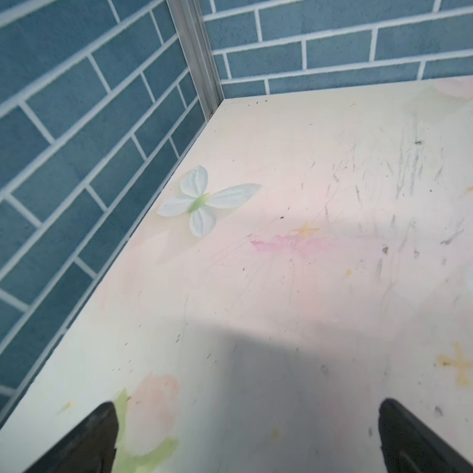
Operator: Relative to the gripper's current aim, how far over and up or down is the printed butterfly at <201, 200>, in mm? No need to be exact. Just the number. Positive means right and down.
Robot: -51, -5
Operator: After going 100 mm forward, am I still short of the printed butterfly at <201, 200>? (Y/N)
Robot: Y
